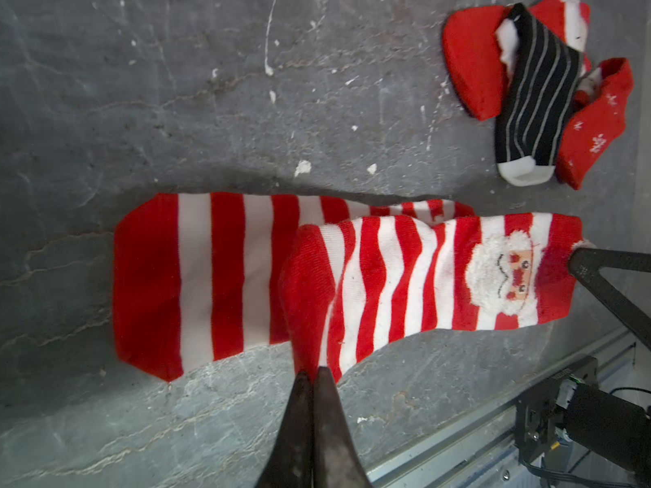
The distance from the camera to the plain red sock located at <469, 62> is 8.3 inches.
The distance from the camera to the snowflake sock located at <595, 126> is 12.5 inches.
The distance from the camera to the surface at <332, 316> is 5.3 inches.
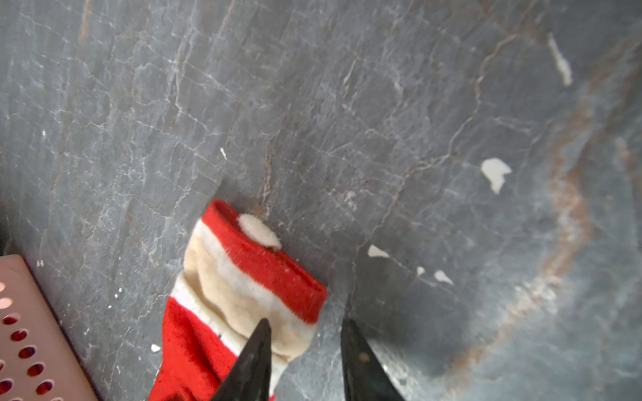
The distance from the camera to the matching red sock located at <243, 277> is 4.0 inches.
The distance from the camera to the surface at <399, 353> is 3.7 inches.
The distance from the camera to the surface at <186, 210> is 5.0 inches.
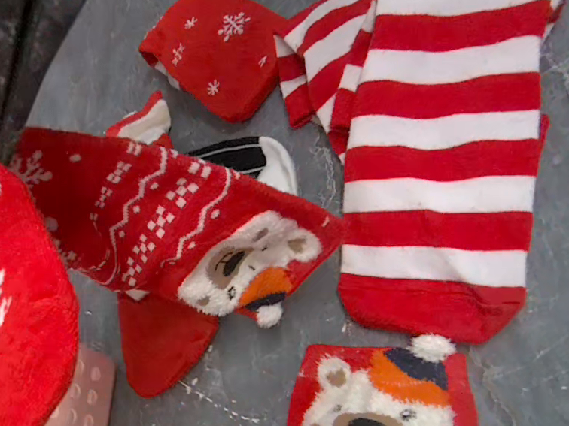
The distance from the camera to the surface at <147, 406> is 12.0 inches.
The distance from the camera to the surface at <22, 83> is 4.3 inches.
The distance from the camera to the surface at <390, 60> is 11.2 inches.
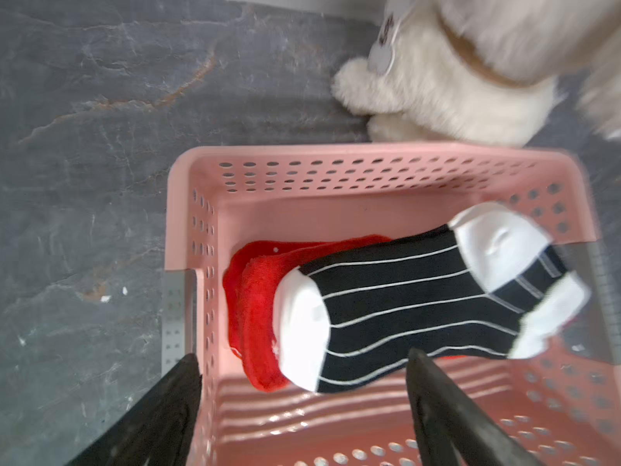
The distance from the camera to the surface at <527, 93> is 6.6 inches.
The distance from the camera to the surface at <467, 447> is 2.5 inches.
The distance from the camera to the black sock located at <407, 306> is 7.0 inches.
